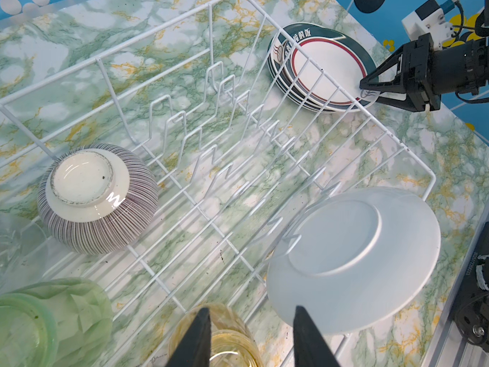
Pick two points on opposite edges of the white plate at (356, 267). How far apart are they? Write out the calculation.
Actual size ≈ 16.1 cm
Edge pixels: (269, 297), (437, 223)
Size in pixels = √((437 - 269)² + (297 - 223)²) = 184 px
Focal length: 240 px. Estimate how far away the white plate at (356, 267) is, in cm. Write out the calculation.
Distance = focal length · actual size / size in pixels = 240 · 16.1 / 184 = 21.0 cm
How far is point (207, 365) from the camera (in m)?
0.088
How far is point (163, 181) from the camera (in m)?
0.317
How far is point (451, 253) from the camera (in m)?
0.392
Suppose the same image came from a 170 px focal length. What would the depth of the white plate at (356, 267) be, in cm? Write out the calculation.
Distance = focal length · actual size / size in pixels = 170 · 16.1 / 184 = 14.9 cm
